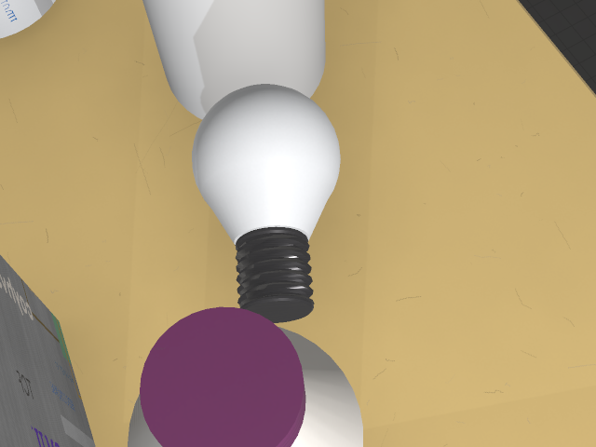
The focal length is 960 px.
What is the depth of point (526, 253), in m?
0.355
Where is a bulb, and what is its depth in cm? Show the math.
Position in the image: (268, 190)
Opposite edges: (199, 189), (320, 212)
Size in the image = √((320 − 199)² + (212 − 189)²) = 123 px
Real size ≈ 4.3 cm
Distance = focal length × real size ÷ size in the image = 960 × 4.3 ÷ 123 = 33.6 cm
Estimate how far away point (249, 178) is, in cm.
32.0
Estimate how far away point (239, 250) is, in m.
0.326
